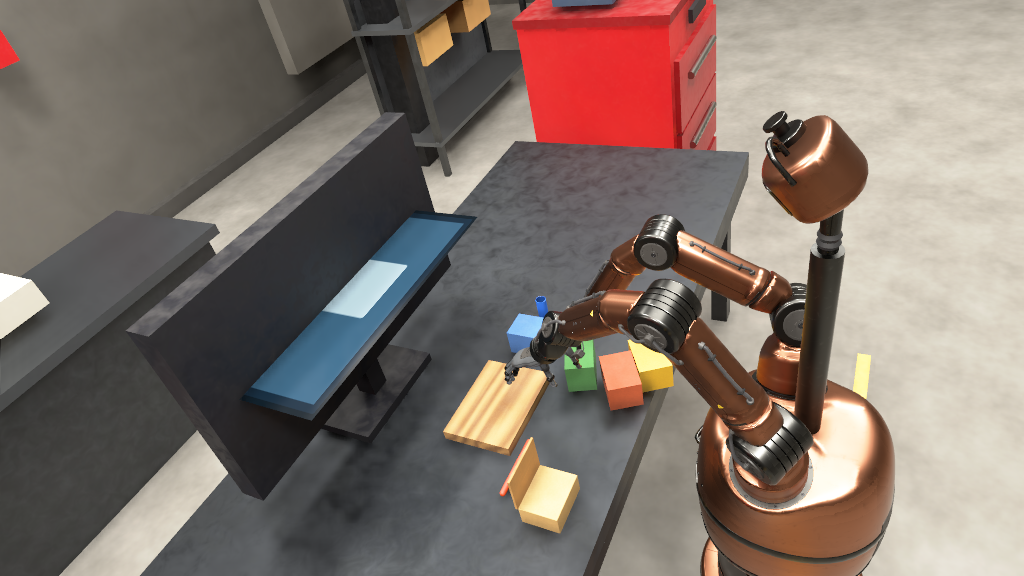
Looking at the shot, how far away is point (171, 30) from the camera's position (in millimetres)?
5062

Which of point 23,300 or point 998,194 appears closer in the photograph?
point 23,300

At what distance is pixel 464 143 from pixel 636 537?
11.332 ft

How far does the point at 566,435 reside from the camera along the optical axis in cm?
181.5

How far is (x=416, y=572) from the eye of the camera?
1.59 meters

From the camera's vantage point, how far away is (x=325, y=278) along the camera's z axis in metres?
1.75

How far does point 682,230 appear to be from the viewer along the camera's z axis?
4.815ft

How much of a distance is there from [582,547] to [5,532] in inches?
91.12

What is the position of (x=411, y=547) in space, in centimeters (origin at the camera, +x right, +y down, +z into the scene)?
(-24.0, 62.0, 164.1)

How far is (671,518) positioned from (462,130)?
3.66 meters

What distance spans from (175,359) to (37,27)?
4.06m

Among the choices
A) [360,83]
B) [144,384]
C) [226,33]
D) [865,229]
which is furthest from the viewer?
[360,83]

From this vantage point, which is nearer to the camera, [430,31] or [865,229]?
[865,229]

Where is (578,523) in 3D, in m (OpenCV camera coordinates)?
(0.156, 0.552, 1.608)

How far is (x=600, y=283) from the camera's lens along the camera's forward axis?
1.60 meters

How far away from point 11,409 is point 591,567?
7.393 feet

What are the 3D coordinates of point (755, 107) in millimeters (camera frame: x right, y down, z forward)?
(1685, -1249, 4750)

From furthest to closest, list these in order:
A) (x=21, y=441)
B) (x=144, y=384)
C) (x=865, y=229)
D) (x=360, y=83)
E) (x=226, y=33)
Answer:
(x=360, y=83) > (x=226, y=33) > (x=865, y=229) > (x=144, y=384) > (x=21, y=441)

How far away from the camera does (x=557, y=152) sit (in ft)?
9.98

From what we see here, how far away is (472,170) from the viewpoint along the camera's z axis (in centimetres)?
480.4

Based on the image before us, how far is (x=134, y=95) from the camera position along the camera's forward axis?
4.88 meters

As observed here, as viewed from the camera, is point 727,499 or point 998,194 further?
point 998,194

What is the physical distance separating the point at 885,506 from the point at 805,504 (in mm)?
181
